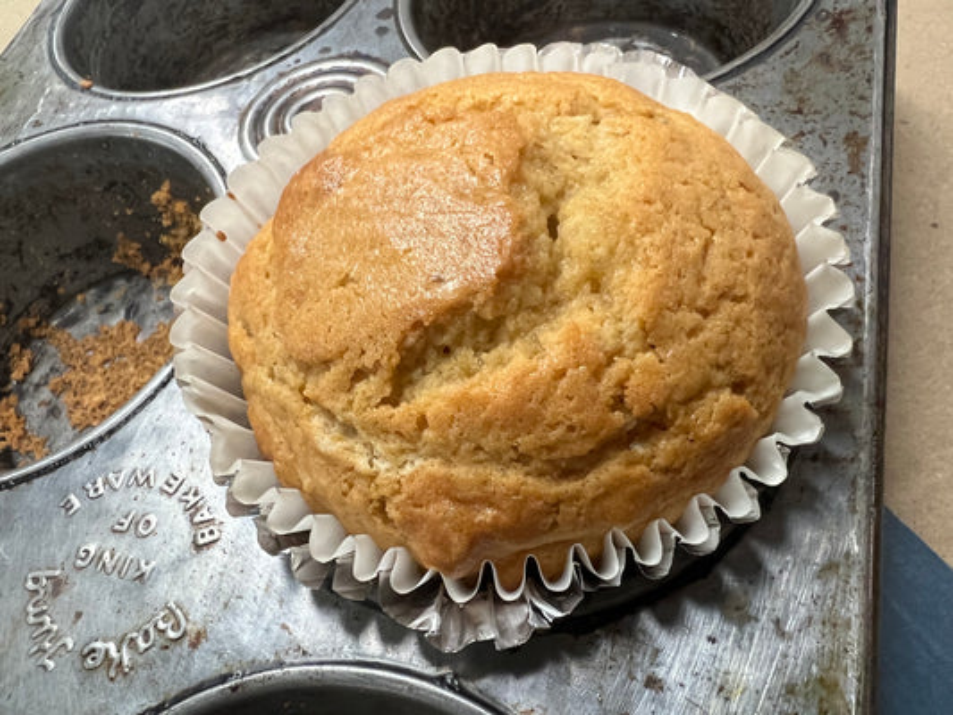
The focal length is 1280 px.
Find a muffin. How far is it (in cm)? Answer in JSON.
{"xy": [514, 320], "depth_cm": 14.1}
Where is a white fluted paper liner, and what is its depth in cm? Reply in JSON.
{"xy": [397, 569], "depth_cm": 14.5}
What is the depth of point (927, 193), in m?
0.19
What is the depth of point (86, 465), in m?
0.17
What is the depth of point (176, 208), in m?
0.20
